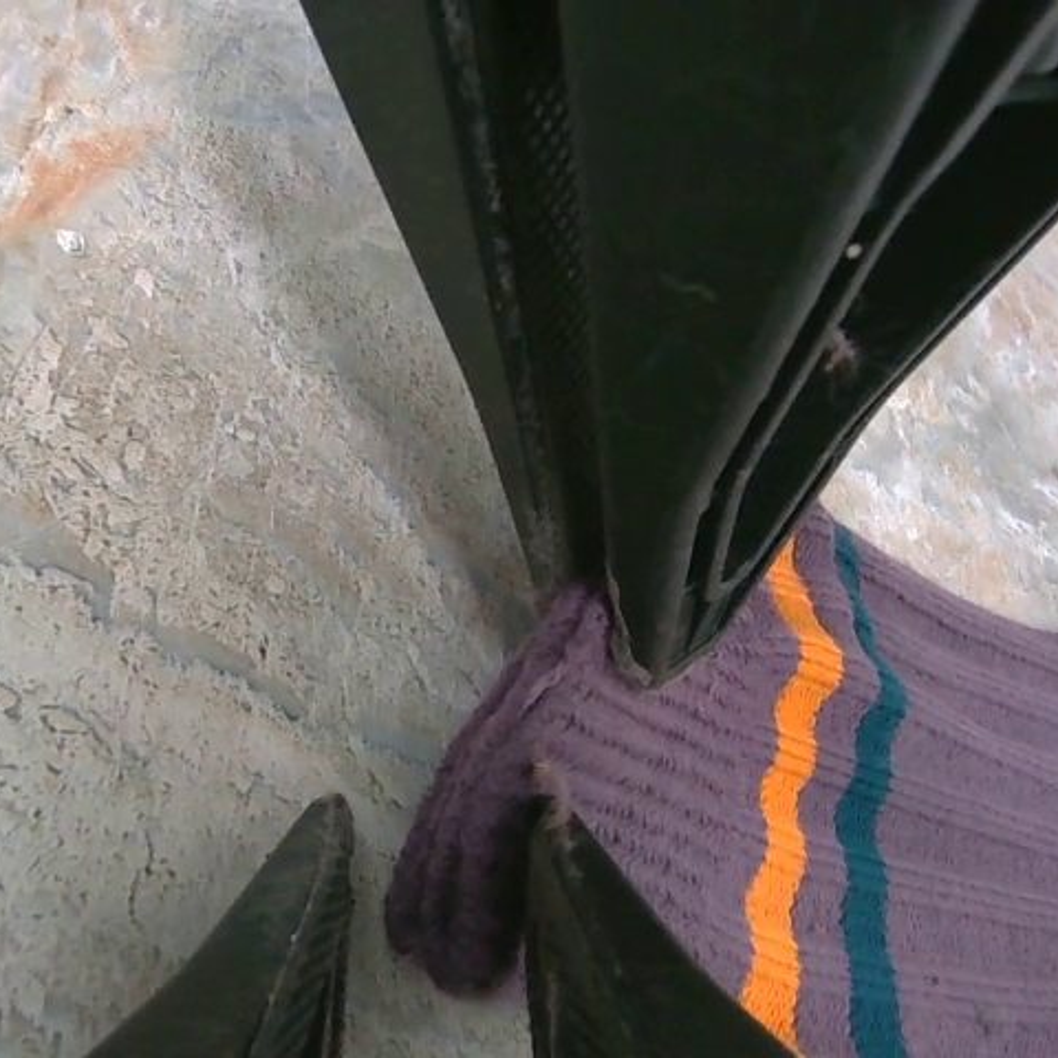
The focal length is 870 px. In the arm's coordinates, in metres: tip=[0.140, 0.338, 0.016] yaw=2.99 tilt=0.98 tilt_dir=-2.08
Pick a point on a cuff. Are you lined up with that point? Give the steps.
Cuff: pixel (466, 882)
Spot straight below the gripper: (437, 845)
Error right in the image ≈ 0.004 m
Error up in the image ≈ -0.004 m
Image right, in the arm's axes = (cos(yaw), sin(yaw)) = (cos(2.99), sin(2.99)) = (-0.989, 0.151)
Image up, in the arm's axes = (-sin(yaw), cos(yaw)) = (-0.151, -0.989)
Move = error right × image right + error up × image up = 0.004 × (-0.989, 0.151) + (-0.004) × (-0.151, -0.989) = (-0.003, 0.005) m
Goal = tip + move = (0.140, 0.338) + (-0.003, 0.005) = (0.137, 0.343) m
Distance to move = √((-0.003)² + 0.005²) = 0.006 m
Lined up (within 0.02 m)? 0.006 < 0.02, so yes
